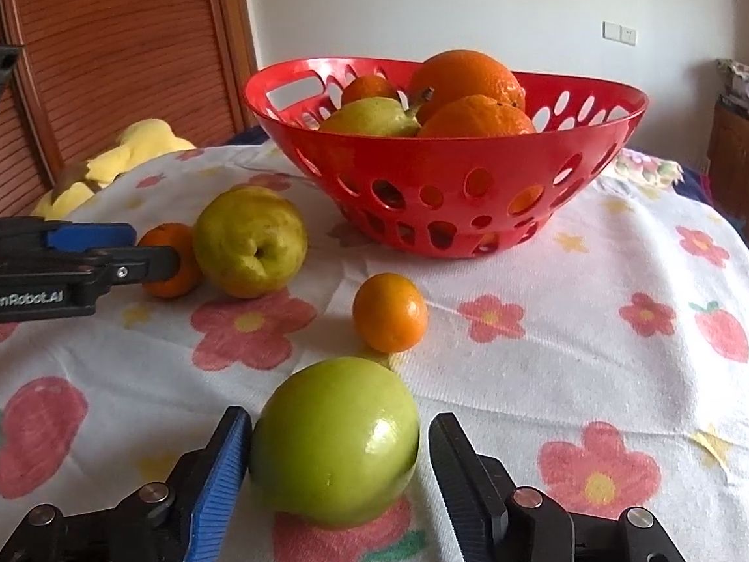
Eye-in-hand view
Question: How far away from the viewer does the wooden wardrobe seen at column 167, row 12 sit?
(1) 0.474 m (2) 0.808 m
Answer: (2) 0.808 m

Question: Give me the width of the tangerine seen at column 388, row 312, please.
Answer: 0.031 m

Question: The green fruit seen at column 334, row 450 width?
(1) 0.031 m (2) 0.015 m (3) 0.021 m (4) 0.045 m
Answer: (4) 0.045 m

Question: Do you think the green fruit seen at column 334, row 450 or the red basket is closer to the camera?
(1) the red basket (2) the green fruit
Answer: (2) the green fruit

